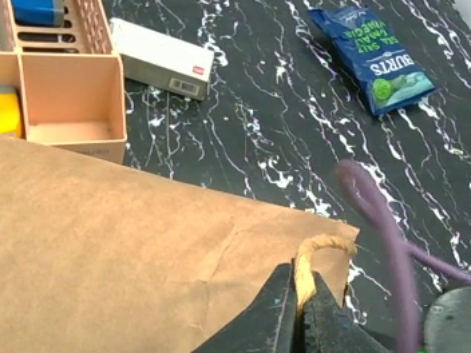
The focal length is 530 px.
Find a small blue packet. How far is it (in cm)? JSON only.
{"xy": [383, 67], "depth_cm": 73.5}
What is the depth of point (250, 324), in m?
0.10
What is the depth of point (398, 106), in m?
0.73
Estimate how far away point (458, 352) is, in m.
0.23
